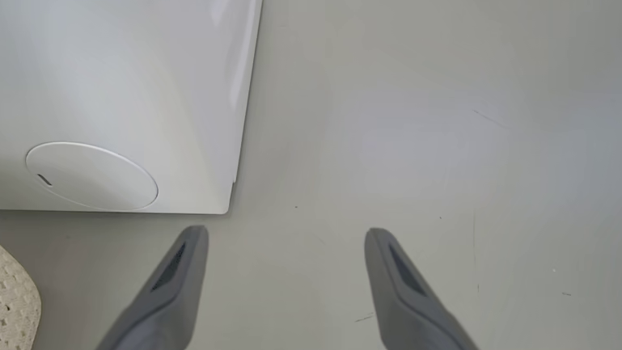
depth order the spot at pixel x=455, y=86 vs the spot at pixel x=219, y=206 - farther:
the spot at pixel x=455, y=86
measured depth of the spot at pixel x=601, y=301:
334 mm
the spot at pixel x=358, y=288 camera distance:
336 mm
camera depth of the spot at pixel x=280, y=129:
429 mm
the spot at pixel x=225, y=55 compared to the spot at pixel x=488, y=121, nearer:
the spot at pixel x=225, y=55
